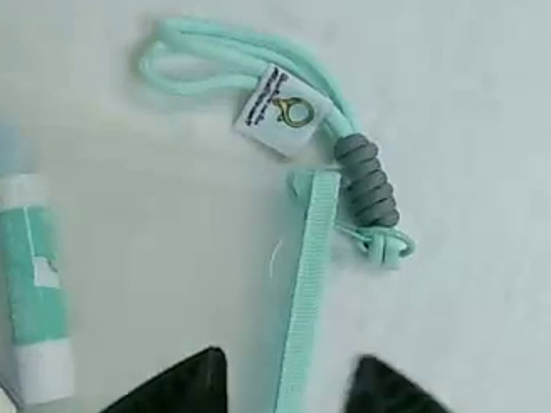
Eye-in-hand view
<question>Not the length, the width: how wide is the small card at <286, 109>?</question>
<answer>Approx. 30 mm.</answer>
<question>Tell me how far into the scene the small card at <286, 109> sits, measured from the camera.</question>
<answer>Approx. 321 mm.</answer>
